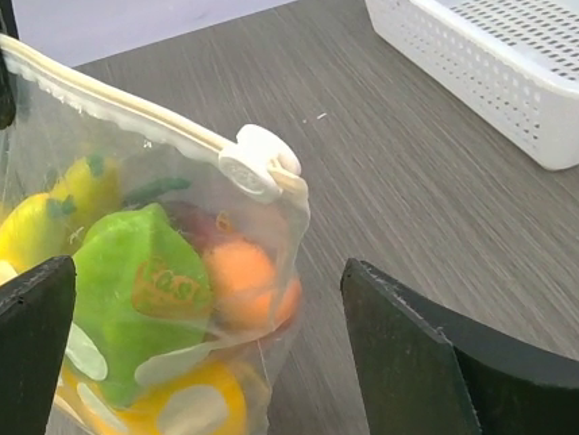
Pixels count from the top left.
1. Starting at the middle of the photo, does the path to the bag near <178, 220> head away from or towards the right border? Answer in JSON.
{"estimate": "away from"}
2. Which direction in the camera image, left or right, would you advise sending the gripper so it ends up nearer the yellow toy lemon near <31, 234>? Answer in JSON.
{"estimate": "left"}
